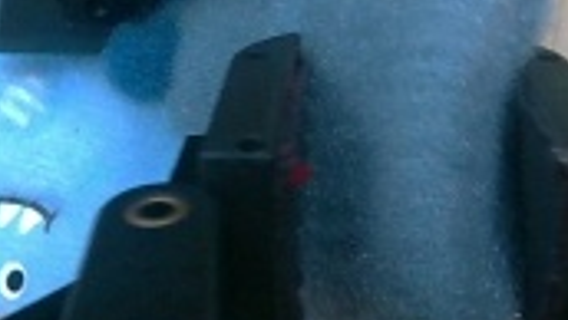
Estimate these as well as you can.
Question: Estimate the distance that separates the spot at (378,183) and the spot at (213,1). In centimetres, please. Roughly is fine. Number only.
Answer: 5

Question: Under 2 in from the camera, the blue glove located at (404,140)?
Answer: No.

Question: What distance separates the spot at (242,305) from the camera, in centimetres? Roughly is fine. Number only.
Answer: 8

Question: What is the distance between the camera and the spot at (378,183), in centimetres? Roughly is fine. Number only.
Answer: 9

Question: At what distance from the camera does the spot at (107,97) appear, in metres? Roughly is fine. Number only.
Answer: 0.12

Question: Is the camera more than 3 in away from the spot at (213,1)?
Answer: Yes.

